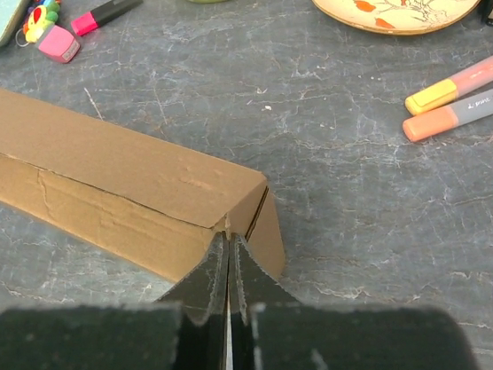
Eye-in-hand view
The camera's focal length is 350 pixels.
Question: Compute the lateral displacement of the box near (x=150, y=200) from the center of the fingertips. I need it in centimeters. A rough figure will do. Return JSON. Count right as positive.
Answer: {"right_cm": -4}

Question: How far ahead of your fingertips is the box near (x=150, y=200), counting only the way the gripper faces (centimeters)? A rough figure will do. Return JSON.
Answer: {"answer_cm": 2}

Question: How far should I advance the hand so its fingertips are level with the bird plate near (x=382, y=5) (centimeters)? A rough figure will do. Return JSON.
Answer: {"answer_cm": 33}

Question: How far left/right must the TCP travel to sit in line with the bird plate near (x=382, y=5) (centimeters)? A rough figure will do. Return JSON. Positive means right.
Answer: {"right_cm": 17}

